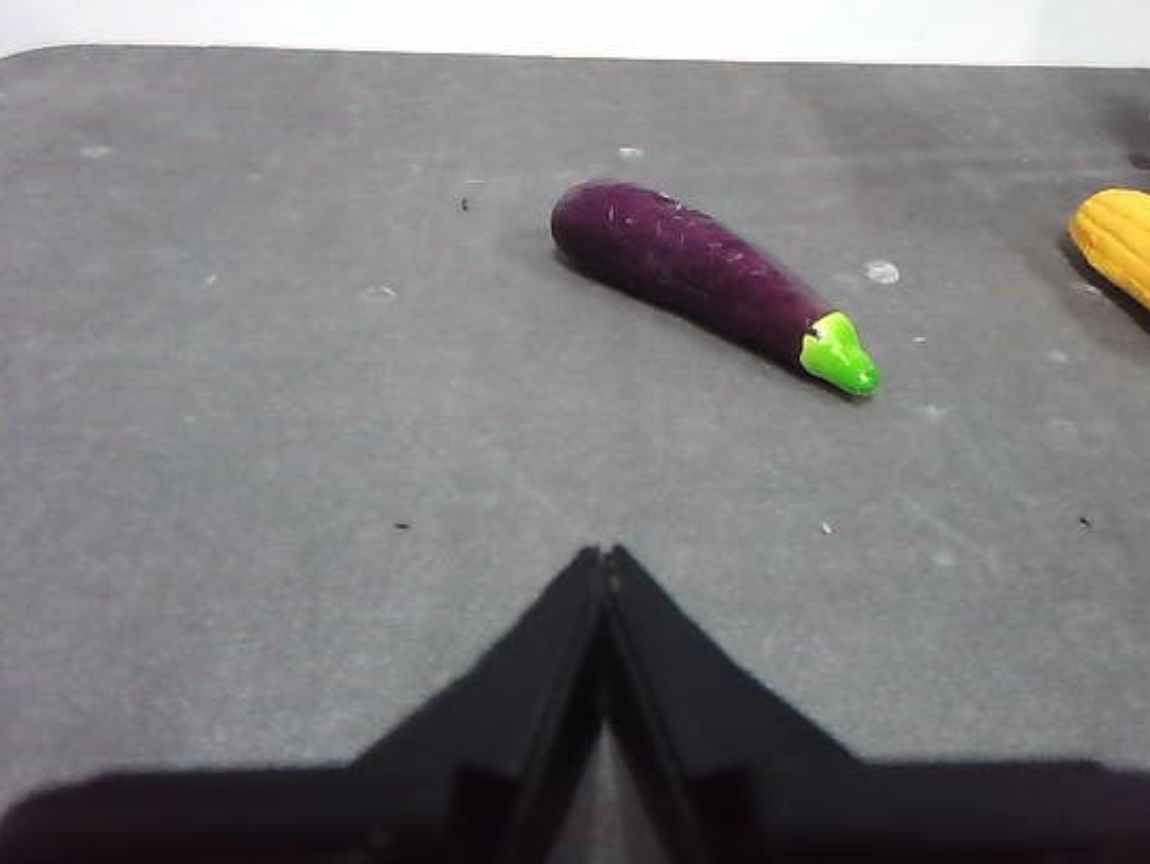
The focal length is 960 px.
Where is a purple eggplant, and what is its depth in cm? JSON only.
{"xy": [703, 272], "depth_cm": 38.9}
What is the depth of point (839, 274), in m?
0.448
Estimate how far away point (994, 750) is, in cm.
24.1
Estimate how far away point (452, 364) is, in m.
0.376
